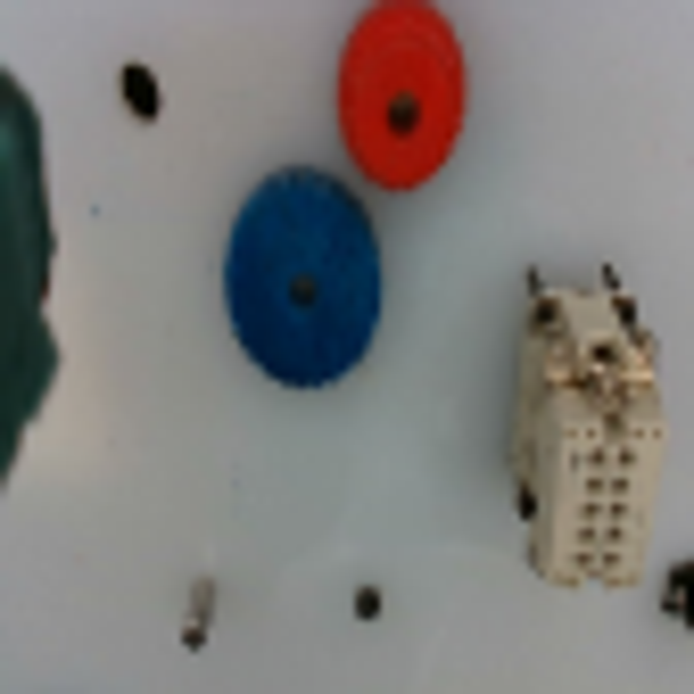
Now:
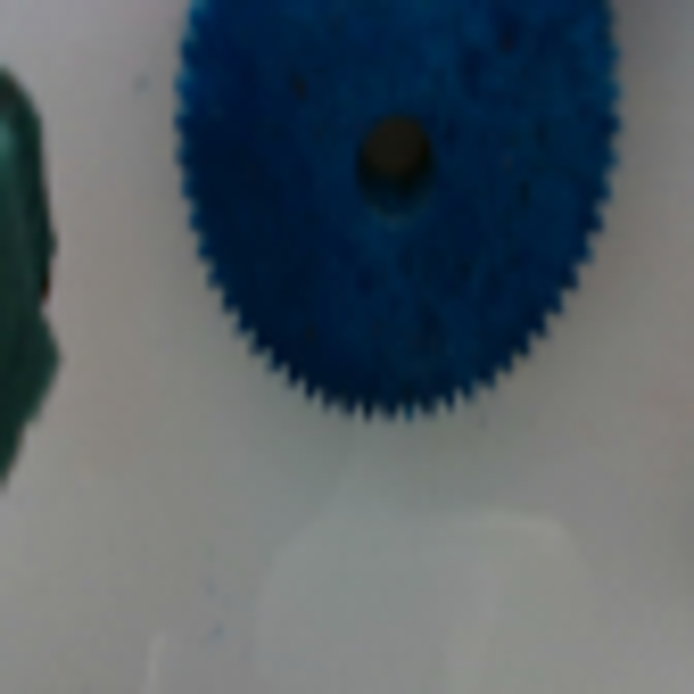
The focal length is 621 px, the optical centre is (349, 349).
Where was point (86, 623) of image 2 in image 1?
[311, 647]
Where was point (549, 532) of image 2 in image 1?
out of view
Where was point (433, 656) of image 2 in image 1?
[653, 633]
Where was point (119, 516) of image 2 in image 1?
[368, 532]
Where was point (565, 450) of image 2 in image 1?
out of view
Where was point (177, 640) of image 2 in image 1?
[411, 651]
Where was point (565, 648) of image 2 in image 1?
out of view
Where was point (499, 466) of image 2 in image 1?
out of view
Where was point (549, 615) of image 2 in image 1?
out of view
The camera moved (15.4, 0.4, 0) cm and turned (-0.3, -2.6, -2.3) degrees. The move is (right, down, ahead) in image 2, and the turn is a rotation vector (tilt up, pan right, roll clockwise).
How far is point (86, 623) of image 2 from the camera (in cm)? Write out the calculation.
Match in image 1: (311, 647)
Lens distortion: too large to triangulate
Depth by eye: about 35.7 cm
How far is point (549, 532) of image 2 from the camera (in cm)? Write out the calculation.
Match in image 1: out of view, so can't triangulate
Depth by eye: about 32.2 cm
